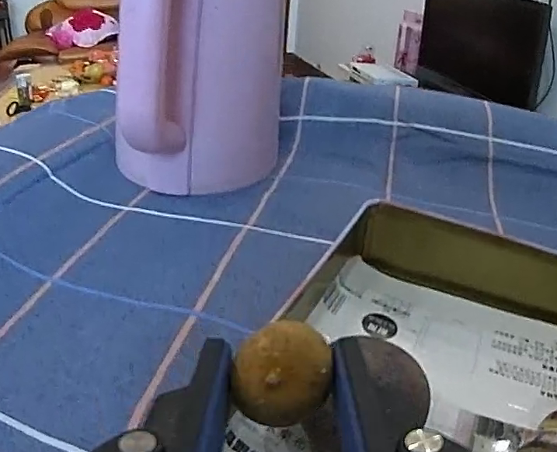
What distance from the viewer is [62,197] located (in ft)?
1.038

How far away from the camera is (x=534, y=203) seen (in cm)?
36.7

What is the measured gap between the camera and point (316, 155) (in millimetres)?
422

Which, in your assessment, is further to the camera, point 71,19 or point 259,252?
point 71,19

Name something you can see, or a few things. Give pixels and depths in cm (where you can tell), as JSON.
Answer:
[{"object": "tall pink kettle", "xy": [200, 43], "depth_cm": 29.8}, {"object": "dark round fruit", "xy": [390, 386]}, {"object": "metal tray", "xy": [480, 260], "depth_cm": 24.8}, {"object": "small brownish-yellow fruit", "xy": [283, 373], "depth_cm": 10.5}]

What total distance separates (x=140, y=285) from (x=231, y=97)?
15.2 centimetres

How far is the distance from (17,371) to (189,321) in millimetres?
88

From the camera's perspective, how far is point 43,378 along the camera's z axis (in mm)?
186

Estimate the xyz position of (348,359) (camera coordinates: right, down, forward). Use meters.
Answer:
(0.016, 0.031, 0.107)

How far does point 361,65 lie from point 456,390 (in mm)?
2259

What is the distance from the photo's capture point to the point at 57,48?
9.353ft

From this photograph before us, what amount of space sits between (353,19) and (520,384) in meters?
3.285

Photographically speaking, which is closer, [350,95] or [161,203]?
[161,203]

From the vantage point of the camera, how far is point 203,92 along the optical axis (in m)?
0.316

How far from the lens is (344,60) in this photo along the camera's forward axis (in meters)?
3.310

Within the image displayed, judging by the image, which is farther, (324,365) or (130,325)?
(130,325)

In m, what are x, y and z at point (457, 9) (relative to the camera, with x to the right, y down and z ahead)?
(0.751, -0.914, 1.756)

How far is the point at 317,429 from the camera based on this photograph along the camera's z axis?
0.153 metres
